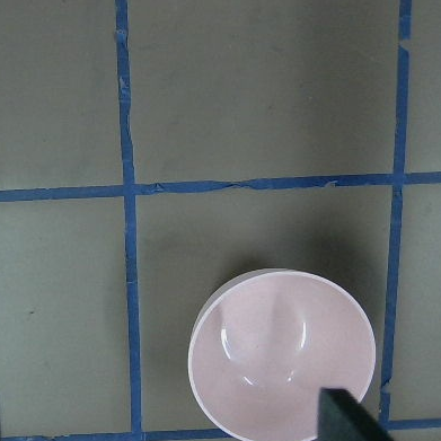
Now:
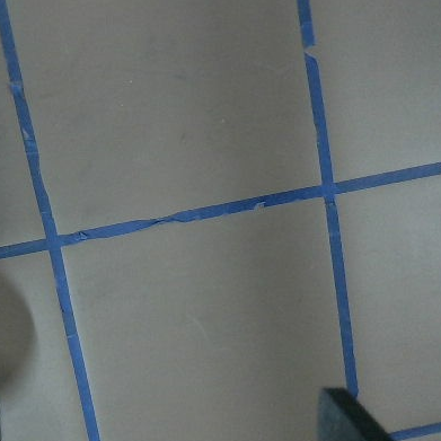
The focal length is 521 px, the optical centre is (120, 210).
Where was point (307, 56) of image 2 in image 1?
[400, 48]
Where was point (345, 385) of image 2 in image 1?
[380, 369]
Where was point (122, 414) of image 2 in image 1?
[166, 364]
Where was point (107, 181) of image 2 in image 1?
[191, 139]
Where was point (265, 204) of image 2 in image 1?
[336, 184]
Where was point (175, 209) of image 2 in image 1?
[250, 175]
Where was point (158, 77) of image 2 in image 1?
[256, 46]
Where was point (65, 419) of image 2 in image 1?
[112, 360]
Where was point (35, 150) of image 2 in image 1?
[128, 99]
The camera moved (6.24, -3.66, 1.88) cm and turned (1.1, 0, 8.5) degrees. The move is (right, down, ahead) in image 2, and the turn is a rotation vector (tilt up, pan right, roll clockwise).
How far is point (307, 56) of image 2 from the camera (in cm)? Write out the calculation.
In image 1: (400, 48)
Lens distortion: small
With the camera's turn undone = (400, 48) rotated by (-1.1, 0, -8.5) degrees = (372, 20)
Parallax in x = 372 − 307 = 65 px
Pixels from centre = 372 − 120 = 252 px
Depth = (focal length × move right − pixels from centre × move ahead) ÷ parallax = (521 × 6.24 − 252 × 1.88) ÷ 65 = (3251.04 − 473.76) ÷ 65 = 2777.28 ÷ 65 = 42.7 cm
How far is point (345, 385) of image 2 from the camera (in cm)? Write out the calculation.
In image 1: (380, 369)
Lens distortion: small
With the camera's turn undone = (380, 369) rotated by (-1.1, 0, -8.5) degrees = (403, 339)
Parallax in x = 403 − 345 = 58 px
Pixels from centre = 403 − 120 = 283 px
Depth = (focal length × move right − pixels from centre × move ahead) ÷ parallax = (521 × 6.24 − 283 × 1.88) ÷ 58 = (3251.04 − 532.04) ÷ 58 = 2719 ÷ 58 = 46.9 cm
